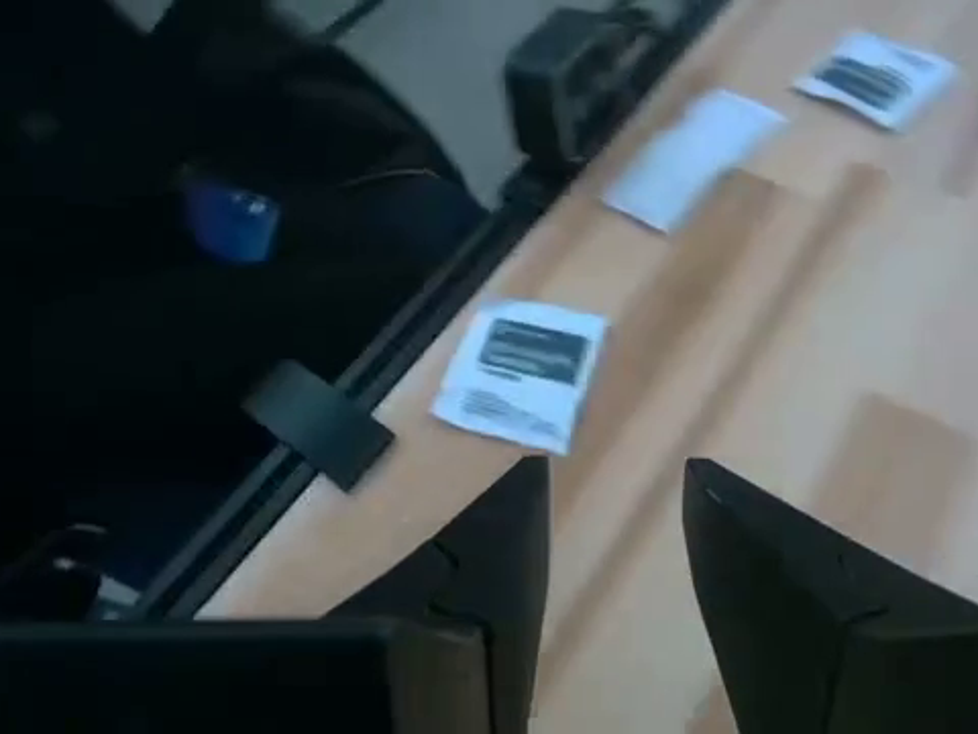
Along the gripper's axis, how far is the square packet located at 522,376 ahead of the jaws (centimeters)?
about 12.9 centimeters
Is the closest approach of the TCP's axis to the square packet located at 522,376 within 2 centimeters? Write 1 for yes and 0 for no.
0
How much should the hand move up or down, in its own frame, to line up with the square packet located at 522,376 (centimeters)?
down 3.0 centimeters
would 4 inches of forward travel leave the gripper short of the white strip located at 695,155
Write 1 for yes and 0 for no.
1
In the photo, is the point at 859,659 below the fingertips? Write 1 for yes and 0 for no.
1
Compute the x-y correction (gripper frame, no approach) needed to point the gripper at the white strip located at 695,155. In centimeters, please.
right 4.9 centimeters, up 4.3 centimeters
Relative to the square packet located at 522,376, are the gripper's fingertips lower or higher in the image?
lower
